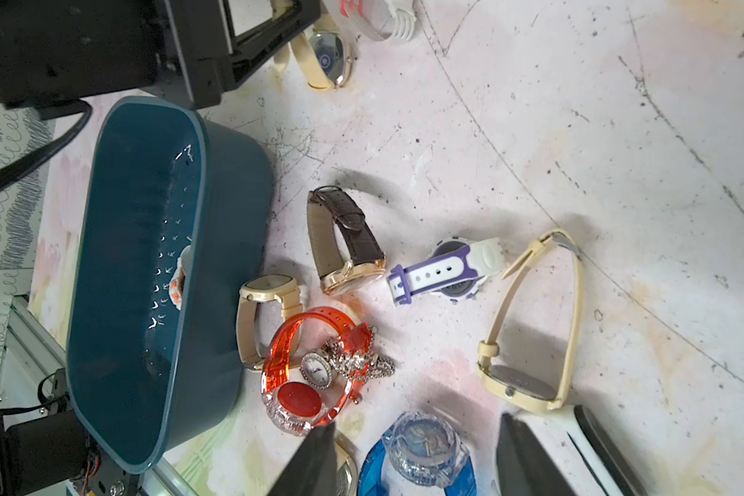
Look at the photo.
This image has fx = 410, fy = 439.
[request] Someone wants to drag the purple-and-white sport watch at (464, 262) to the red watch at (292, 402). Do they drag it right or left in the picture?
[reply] left
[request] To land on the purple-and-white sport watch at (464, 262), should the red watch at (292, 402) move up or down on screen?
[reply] up
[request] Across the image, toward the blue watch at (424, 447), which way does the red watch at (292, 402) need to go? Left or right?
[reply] right
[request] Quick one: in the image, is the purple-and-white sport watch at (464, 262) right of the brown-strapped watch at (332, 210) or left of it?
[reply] right
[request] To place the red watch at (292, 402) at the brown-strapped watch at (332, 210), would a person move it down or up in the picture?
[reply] up
